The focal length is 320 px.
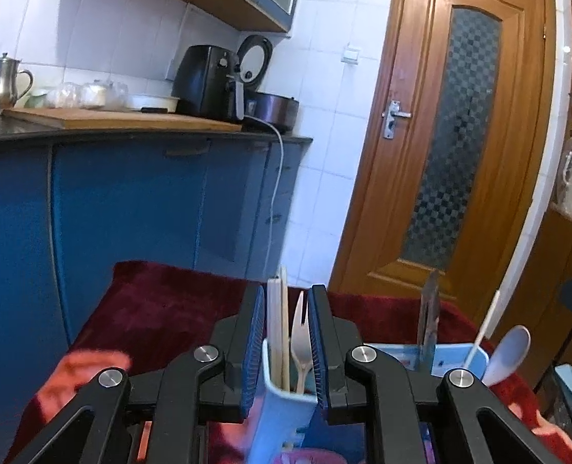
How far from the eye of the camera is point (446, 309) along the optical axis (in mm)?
508

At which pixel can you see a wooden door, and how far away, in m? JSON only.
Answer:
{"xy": [449, 142], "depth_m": 1.248}

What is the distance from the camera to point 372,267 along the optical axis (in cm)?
151.9

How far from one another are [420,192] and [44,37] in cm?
159.7

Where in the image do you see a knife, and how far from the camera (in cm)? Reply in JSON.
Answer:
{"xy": [428, 311], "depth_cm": 21.5}

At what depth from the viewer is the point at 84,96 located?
0.680m

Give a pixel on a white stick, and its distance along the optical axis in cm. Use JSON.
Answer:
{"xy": [487, 321], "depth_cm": 23.2}

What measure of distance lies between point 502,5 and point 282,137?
1.284 meters

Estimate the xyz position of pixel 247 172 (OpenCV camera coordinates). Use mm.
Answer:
(-133, -206, 1074)

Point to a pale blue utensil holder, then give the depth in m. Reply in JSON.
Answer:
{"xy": [280, 419], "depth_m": 0.164}

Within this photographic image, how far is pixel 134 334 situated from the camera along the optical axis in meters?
0.316

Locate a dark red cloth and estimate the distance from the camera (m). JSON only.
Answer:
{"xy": [162, 301], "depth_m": 0.387}

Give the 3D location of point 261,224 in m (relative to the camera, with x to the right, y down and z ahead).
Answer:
(-0.103, -0.030, 1.328)

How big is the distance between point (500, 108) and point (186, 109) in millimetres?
1339

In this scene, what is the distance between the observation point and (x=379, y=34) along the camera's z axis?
123.8 centimetres

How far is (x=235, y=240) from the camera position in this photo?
45.51 inches

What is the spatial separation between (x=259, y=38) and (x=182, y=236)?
1.022 meters

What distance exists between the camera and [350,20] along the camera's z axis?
126.7cm

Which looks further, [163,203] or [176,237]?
[176,237]

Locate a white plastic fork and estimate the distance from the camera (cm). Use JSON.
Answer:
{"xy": [300, 338], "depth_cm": 21.2}

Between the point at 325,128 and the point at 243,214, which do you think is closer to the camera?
the point at 243,214

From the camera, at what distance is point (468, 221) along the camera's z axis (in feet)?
4.272

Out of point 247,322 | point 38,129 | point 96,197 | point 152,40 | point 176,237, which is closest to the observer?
point 247,322
